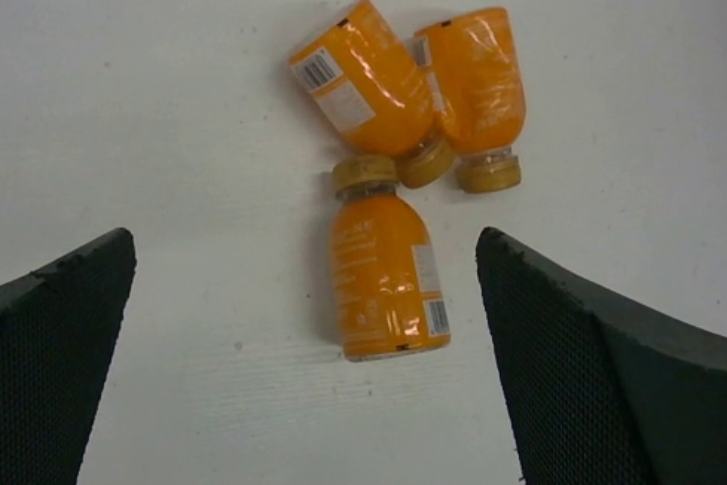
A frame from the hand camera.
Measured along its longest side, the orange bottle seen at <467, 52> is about 0.11 m.
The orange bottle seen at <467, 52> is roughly 0.05 m across.
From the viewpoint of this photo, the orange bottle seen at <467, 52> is 0.36 m away.
